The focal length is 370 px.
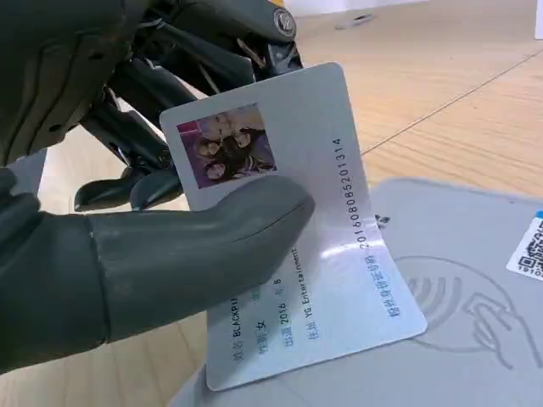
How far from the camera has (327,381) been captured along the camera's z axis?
83mm

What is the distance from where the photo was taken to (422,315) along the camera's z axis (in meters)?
0.09

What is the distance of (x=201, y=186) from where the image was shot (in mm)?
120

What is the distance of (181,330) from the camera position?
0.463 ft

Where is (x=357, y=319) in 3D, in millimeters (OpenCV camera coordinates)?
(22, 30, 95)

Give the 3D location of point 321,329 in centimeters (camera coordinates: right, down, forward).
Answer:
(1.3, 3.3, 9.6)

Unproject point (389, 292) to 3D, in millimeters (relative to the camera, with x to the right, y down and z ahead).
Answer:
(32, 24, 99)

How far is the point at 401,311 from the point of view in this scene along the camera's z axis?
0.304 feet

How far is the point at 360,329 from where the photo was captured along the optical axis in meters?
0.09

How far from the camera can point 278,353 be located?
94 mm

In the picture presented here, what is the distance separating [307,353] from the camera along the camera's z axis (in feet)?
0.30

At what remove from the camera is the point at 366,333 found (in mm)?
91
